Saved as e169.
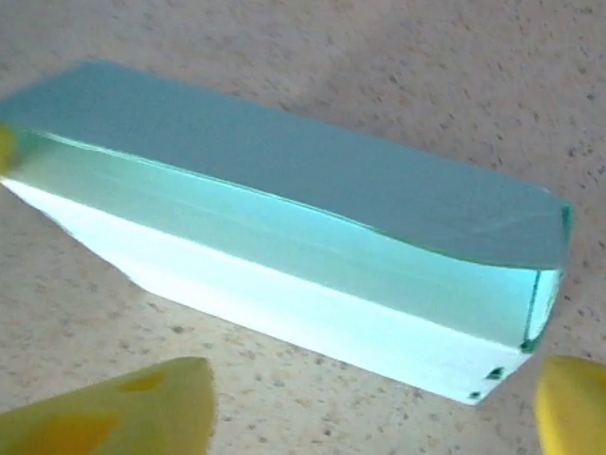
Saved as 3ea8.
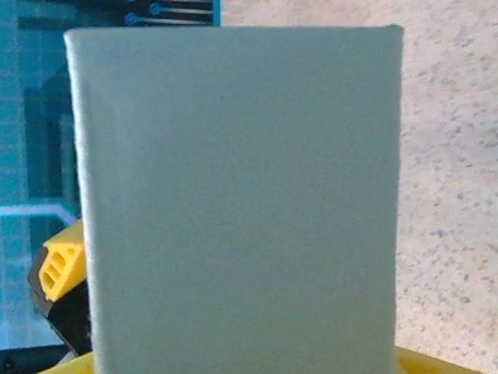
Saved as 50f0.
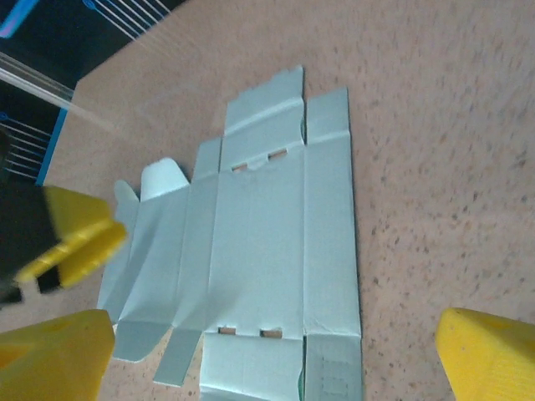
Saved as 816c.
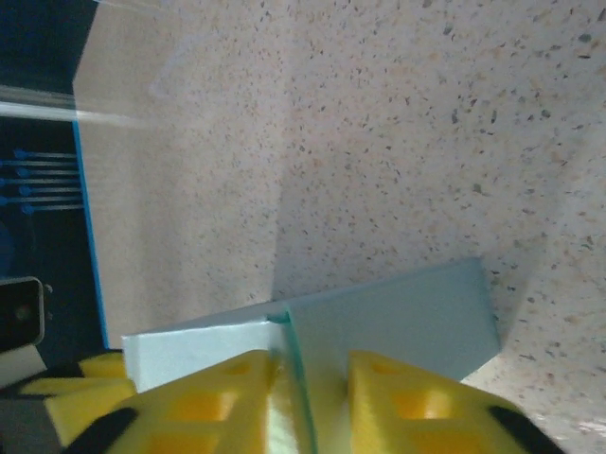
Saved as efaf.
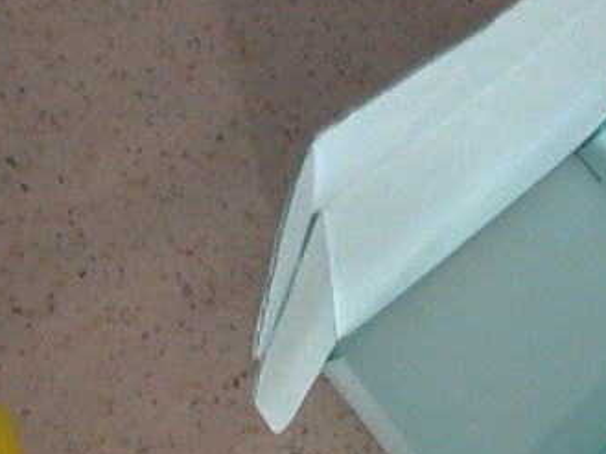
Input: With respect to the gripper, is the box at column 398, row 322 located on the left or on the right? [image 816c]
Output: Right.
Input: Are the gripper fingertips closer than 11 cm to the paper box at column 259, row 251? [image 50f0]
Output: Nope.
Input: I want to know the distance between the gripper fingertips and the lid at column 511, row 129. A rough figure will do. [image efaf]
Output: ~13 cm.
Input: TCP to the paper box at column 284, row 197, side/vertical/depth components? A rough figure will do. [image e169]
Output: 2 cm left, 2 cm up and 4 cm forward.
